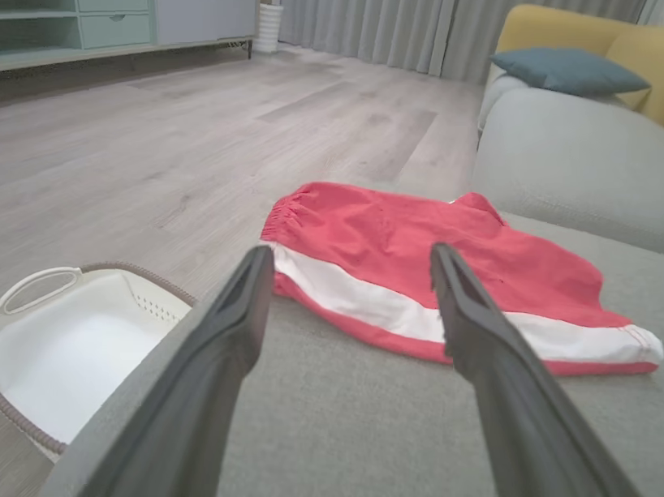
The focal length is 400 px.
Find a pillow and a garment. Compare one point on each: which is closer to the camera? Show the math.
Pillow: pixel (571, 72), depth ≈ 153.0 cm
Garment: pixel (351, 236), depth ≈ 32.6 cm
Comparison: 32.6 < 153.0
Closer to the camera: garment
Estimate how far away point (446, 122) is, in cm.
225.2
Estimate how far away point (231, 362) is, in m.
0.076
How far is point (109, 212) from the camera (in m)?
1.021
